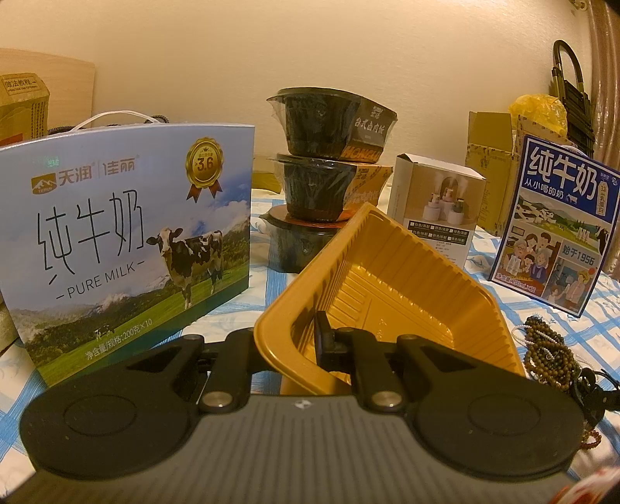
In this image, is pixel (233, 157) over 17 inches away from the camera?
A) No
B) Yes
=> A)
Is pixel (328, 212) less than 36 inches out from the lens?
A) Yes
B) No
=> A)
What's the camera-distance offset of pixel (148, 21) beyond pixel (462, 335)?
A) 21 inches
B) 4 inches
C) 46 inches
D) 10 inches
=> A)
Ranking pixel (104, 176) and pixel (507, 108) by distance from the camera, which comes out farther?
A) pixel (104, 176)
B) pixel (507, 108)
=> B)
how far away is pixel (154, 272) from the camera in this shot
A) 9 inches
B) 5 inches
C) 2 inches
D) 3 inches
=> A)
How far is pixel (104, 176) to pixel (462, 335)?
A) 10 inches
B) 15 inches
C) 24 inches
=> B)
